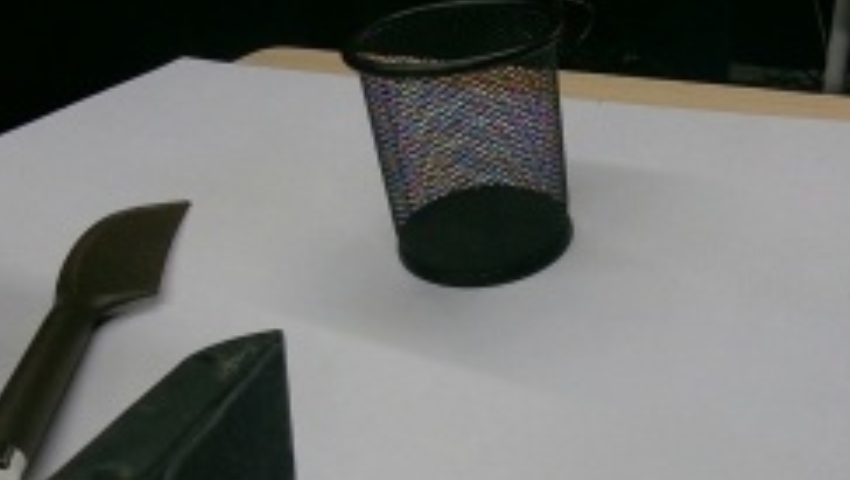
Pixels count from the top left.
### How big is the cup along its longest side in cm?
About 12.4 cm

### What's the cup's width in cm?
About 7.5 cm

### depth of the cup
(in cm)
About 28.3 cm

